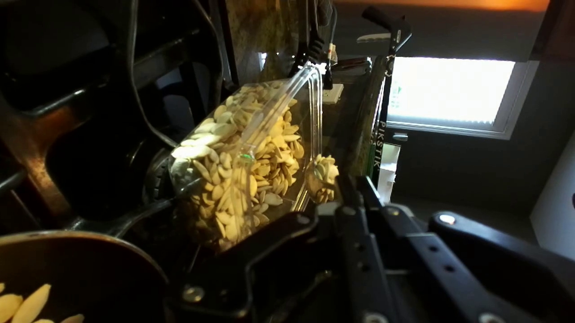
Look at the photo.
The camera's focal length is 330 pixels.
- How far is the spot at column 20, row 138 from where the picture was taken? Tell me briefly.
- It's about 16.4 centimeters away.
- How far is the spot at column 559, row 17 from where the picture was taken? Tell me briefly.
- It's about 175.5 centimeters away.
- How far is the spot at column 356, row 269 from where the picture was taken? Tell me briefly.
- It's about 8.7 centimeters away.
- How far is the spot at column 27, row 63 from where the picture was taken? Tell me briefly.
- It's about 22.3 centimeters away.
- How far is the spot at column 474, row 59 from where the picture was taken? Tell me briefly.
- It's about 181.2 centimeters away.
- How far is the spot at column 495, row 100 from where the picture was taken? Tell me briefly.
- It's about 265.8 centimeters away.
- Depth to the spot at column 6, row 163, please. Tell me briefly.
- 14.4 centimeters from the camera.
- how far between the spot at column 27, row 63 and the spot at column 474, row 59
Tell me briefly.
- About 204.6 centimeters, straight-line.
